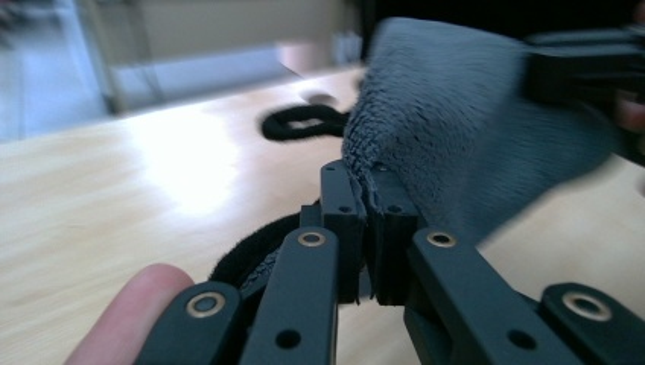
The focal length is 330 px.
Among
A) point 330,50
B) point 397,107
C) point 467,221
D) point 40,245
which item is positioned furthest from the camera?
point 330,50

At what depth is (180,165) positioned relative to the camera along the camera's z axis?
0.366 m

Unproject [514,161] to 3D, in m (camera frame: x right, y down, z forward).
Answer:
(0.090, -0.010, 0.154)

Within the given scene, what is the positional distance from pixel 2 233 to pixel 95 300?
0.120 m

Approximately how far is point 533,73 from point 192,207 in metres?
0.287

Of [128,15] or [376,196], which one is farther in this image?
[128,15]

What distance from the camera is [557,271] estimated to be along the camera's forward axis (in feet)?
0.940

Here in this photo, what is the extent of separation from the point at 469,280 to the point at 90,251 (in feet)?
0.991

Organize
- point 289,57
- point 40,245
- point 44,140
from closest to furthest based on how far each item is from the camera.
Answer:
1. point 40,245
2. point 44,140
3. point 289,57

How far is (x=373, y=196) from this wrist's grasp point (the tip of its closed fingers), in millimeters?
24

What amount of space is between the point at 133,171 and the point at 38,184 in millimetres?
84

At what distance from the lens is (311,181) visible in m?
0.359

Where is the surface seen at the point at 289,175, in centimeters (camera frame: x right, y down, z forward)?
(-3.6, -0.8, 36.6)

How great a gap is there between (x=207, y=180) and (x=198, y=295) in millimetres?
306

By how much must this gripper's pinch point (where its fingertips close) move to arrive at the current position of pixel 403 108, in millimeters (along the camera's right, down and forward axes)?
(19, -34, 4)

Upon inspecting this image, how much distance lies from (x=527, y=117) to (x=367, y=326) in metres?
0.169

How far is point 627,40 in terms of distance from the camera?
14.6 centimetres

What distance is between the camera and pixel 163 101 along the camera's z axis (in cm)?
177.8

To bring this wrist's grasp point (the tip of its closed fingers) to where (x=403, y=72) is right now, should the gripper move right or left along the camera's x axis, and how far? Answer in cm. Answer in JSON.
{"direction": "right", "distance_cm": 2.1}

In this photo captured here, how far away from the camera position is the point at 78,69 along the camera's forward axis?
7.075 ft

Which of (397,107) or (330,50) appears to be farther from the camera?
(330,50)

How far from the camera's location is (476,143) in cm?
14.3

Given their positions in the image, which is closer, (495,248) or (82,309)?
(82,309)

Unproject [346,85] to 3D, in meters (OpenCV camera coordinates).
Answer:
(0.040, -0.167, 0.569)

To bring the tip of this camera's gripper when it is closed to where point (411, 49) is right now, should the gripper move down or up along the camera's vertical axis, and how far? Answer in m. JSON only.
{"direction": "up", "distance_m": 0.061}

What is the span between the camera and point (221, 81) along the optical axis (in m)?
2.039

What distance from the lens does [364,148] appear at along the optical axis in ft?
0.386
